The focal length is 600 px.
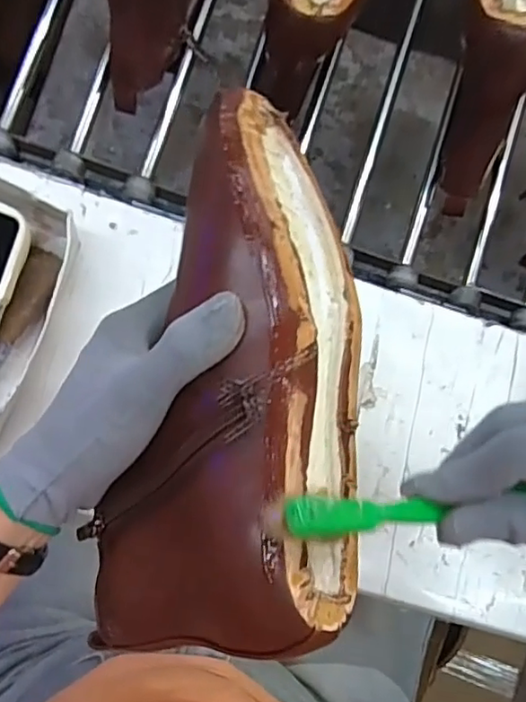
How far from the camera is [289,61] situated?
539 mm

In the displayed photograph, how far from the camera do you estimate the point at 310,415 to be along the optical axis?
0.254 meters

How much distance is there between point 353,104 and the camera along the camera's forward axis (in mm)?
773

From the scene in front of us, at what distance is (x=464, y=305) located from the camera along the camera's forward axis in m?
0.544

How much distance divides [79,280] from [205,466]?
26.0 centimetres

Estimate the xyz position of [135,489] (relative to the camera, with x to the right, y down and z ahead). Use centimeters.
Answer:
(-6.0, 6.6, 27.2)

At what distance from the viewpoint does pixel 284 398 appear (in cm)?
24.4

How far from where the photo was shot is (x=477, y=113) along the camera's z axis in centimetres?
51.7

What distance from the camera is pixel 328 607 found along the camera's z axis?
0.222 metres

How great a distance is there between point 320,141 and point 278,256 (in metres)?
0.542

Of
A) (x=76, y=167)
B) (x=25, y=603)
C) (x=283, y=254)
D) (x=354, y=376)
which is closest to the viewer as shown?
(x=283, y=254)

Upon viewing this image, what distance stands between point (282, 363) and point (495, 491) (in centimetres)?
9.8

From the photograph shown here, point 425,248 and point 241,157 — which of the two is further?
point 425,248

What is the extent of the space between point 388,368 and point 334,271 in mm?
198

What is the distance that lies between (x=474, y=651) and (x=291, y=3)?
3.117ft

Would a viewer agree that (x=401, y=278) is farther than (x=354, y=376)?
Yes

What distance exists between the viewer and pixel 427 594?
43.4 centimetres

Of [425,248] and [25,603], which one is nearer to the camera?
[25,603]

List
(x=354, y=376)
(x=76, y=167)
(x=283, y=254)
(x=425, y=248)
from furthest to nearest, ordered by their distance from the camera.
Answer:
(x=425, y=248)
(x=76, y=167)
(x=354, y=376)
(x=283, y=254)

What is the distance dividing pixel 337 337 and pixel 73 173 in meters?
0.326

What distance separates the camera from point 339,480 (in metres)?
0.260

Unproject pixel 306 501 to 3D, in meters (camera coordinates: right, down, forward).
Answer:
(0.016, 0.055, 0.210)

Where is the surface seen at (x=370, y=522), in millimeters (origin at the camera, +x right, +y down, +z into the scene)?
(41, 66, 222)
